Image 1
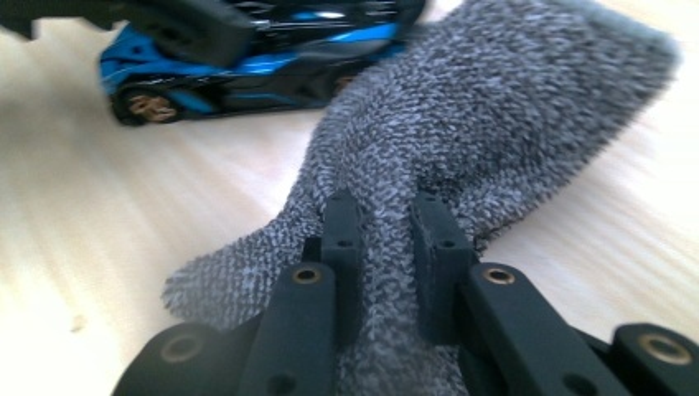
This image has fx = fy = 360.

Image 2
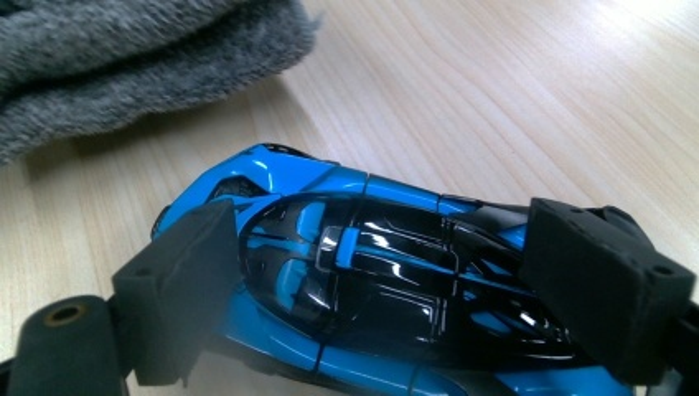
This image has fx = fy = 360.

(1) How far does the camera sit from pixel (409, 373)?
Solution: ~90 millimeters
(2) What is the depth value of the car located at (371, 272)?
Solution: ~91 millimeters
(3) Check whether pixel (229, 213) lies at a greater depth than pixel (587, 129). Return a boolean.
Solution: false
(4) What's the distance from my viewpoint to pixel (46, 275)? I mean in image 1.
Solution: ~136 millimeters
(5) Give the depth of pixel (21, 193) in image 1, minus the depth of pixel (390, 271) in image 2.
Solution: 63 millimeters
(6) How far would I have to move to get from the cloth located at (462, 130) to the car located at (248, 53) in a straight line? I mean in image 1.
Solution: ~96 millimeters
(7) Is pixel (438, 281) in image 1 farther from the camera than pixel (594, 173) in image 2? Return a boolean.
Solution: false
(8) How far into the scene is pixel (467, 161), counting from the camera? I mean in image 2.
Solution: ~152 millimeters
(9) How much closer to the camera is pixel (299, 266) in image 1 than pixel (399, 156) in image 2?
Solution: 82 millimeters
